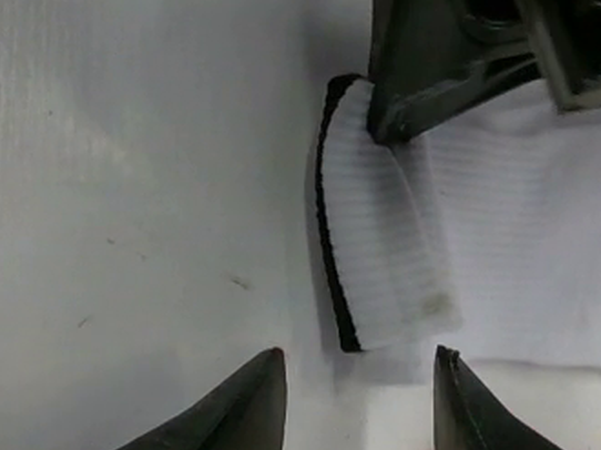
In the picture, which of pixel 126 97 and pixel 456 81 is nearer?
pixel 456 81

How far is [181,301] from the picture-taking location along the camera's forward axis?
186 mm

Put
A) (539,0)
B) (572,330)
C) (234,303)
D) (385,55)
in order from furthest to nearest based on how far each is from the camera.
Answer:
(572,330), (234,303), (385,55), (539,0)

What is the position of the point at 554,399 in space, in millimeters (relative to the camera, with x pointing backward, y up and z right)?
(-244, -62, 91)

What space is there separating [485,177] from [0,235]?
0.14 m

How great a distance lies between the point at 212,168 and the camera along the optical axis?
0.19 meters

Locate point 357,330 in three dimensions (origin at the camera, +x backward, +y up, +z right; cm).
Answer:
(-18.3, -2.7, 1.5)

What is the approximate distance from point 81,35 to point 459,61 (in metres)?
0.09

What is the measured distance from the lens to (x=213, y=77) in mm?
189

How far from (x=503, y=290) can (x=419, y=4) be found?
12.2cm

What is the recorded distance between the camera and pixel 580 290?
0.25 metres

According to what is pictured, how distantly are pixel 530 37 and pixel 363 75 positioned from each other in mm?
88

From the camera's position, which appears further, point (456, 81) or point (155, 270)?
point (155, 270)

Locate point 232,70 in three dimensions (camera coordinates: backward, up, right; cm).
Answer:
(-19.2, 4.0, -1.7)

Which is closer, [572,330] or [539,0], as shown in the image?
[539,0]

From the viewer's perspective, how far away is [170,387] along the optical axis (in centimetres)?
18.4

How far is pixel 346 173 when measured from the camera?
0.619 ft

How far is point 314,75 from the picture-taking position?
0.20 meters

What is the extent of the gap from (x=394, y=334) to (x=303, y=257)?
34 millimetres

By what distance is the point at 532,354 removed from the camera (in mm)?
238

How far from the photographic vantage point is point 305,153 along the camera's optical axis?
20.1 centimetres

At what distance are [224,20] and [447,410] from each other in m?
0.12

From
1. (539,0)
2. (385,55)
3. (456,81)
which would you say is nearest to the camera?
(539,0)
